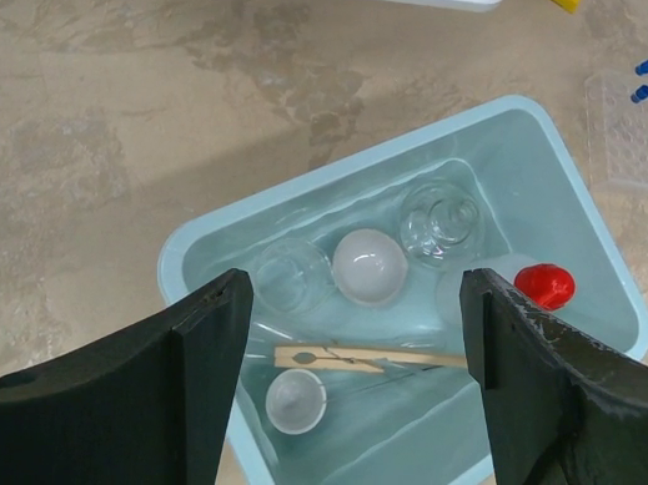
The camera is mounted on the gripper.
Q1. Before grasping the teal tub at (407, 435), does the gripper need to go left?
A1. Nope

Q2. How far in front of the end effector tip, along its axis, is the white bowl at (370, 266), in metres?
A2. Roughly 0.178 metres.

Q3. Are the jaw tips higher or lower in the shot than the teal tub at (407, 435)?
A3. The jaw tips are higher in the shot.

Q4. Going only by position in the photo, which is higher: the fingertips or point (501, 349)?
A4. The fingertips are higher in the photo.

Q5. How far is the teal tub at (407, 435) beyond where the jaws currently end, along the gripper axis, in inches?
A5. 2.3 inches from the fingertips.

